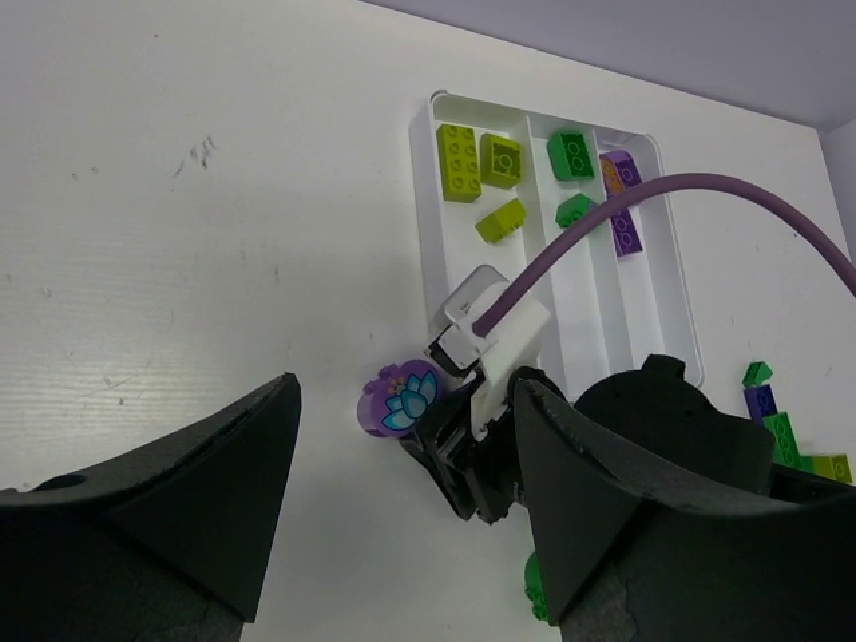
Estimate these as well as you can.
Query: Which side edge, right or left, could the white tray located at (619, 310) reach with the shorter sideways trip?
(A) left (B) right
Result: B
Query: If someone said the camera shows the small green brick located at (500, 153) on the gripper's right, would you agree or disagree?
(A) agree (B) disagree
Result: A
